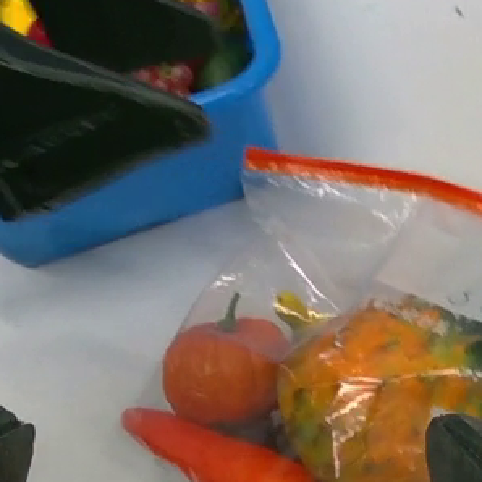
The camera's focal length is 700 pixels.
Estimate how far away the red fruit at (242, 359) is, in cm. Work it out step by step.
Physical span ≈ 7.8 cm
Endpoints: (173, 409), (282, 331)
Span in the image = √((282 − 173)² + (409 − 331)²) = 134 px
Distance = focal length × physical span / span in the image = 700 × 7.8 / 134 = 40.7 cm
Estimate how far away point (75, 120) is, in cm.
24.7
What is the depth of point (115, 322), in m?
0.550
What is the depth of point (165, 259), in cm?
56.7
